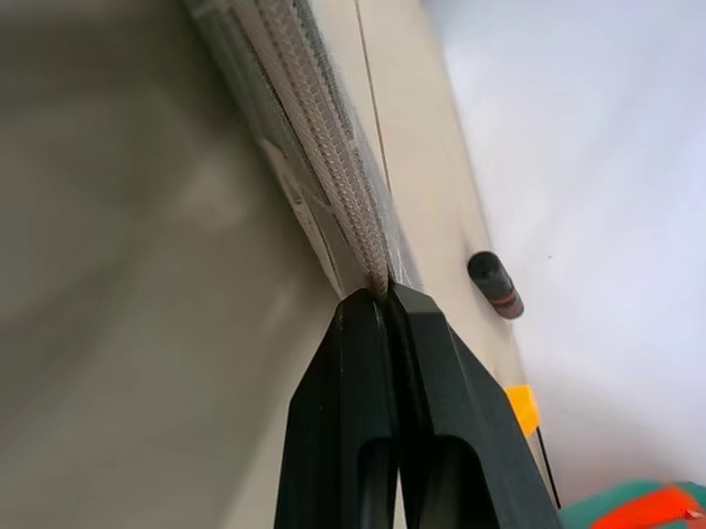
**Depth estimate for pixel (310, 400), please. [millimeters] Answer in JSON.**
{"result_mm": 65}

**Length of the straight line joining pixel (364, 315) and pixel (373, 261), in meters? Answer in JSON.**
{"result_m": 0.011}

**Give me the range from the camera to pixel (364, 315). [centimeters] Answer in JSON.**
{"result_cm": 7.9}

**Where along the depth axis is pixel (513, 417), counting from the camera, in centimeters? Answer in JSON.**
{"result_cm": 6.3}

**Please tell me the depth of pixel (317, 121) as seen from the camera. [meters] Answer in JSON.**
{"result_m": 0.071}

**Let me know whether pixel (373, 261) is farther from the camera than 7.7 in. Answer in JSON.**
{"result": false}

